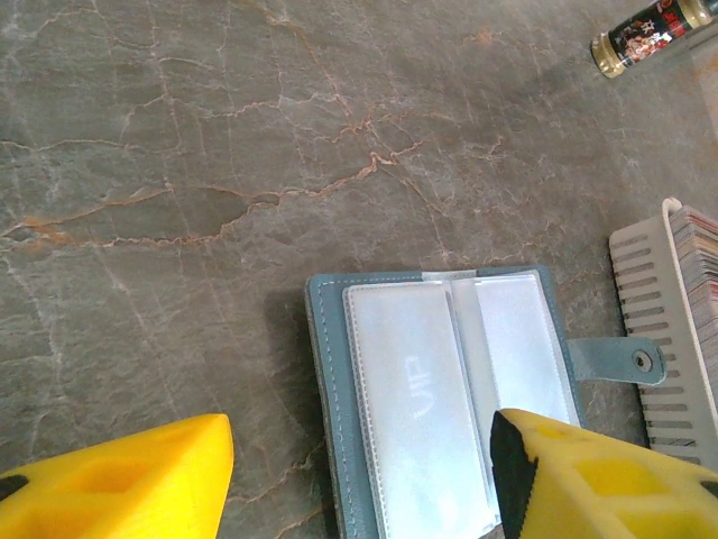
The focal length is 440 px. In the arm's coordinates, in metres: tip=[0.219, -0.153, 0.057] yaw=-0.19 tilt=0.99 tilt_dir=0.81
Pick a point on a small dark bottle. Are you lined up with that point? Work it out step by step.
Small dark bottle: pixel (645, 32)
Going straight down, the gripper lands at: (258, 431)
Offset right in the picture ≈ 0.303 m
Offset up in the picture ≈ 0.306 m
Picture right, in the arm's axes = (cos(yaw), sin(yaw)) = (cos(-0.19), sin(-0.19)) = (0.982, -0.189)
Picture up, in the arm's axes = (-sin(yaw), cos(yaw)) = (0.189, 0.982)
Move = offset right × picture right + offset up × picture up = 0.303 × (0.982, -0.189) + 0.306 × (0.189, 0.982) = (0.355, 0.243) m
New position = tip + move = (0.219, -0.153) + (0.355, 0.243) = (0.574, 0.090) m
Distance to move = √(0.355² + 0.243²) = 0.430 m
Lined up (within 0.02 m)? 0.430 ≥ 0.02, so no
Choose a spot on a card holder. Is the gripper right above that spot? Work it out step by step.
Card holder: pixel (449, 393)
Going straight down, the gripper lands at: (258, 431)
Offset right in the picture ≈ 0.071 m
Offset up in the picture ≈ 0.013 m
Picture right, in the arm's axes = (cos(yaw), sin(yaw)) = (cos(-0.19), sin(-0.19)) = (0.982, -0.189)
Picture up, in the arm's axes = (-sin(yaw), cos(yaw)) = (0.189, 0.982)
Move = offset right × picture right + offset up × picture up = 0.071 × (0.982, -0.189) + 0.013 × (0.189, 0.982) = (0.072, -0.001) m
New position = tip + move = (0.219, -0.153) + (0.072, -0.001) = (0.291, -0.154) m
Distance to move = √(0.072² + (-0.001)²) = 0.072 m
Lined up (within 0.02 m)? 0.072 ≥ 0.02, so no
